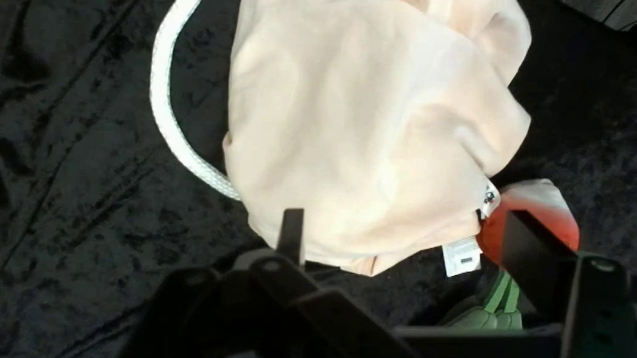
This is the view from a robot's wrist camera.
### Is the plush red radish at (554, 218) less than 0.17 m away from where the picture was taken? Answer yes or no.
no

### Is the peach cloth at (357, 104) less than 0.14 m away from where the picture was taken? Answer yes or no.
no

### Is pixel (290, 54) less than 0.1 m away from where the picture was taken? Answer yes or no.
no

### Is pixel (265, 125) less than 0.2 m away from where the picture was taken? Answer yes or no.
no

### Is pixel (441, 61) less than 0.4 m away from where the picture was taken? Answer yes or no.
yes

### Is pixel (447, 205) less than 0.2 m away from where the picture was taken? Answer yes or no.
no

